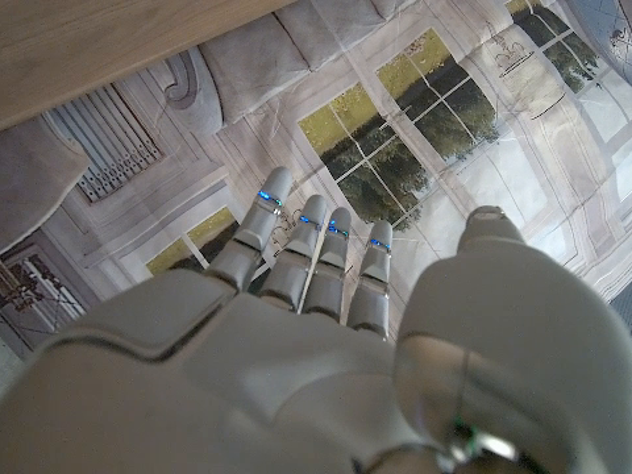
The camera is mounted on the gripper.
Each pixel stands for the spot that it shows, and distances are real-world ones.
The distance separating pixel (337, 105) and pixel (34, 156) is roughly 50.3 cm.
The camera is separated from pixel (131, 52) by 48.6 cm.
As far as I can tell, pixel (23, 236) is 48.2 cm from the camera.
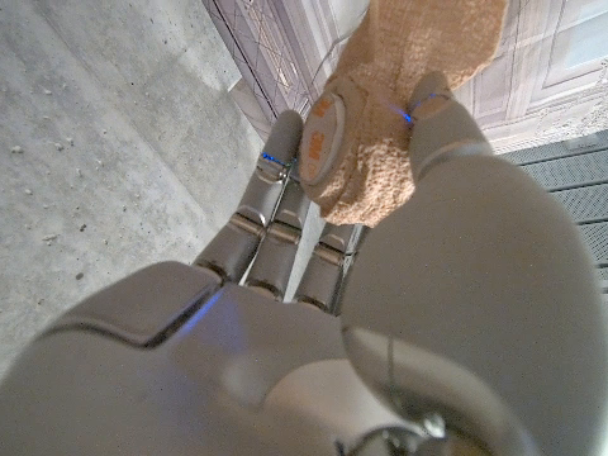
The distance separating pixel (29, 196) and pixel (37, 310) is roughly 11.5 cm.
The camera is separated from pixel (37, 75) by 36.0 cm.
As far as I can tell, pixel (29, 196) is 33.3 cm from the camera.
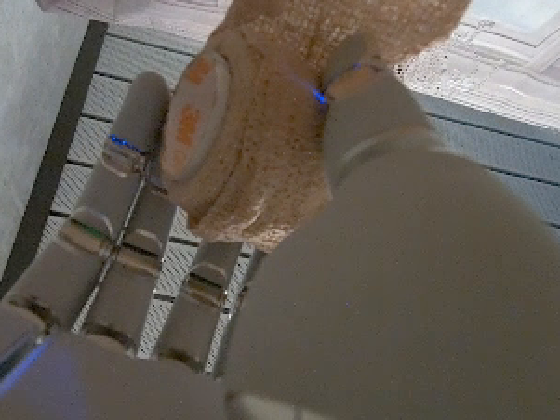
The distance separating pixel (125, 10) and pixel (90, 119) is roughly 80.8 cm.
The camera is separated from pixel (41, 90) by 126.7 cm.
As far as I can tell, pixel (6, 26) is 97.5 cm from the camera.
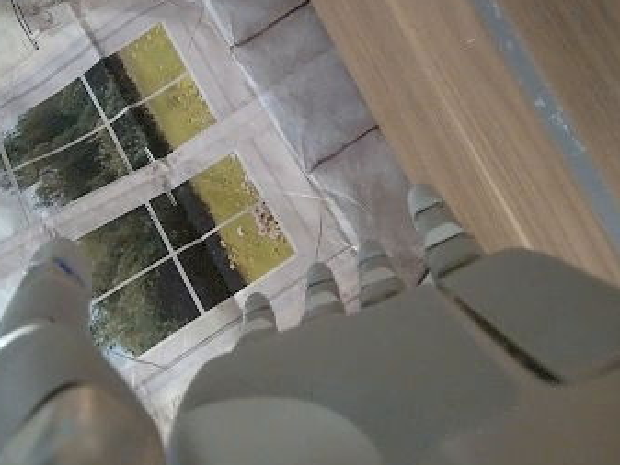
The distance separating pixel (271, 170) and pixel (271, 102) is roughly 8.4 cm.
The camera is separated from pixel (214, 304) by 46.7 cm.
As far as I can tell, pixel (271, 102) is 52.5 cm from the camera.
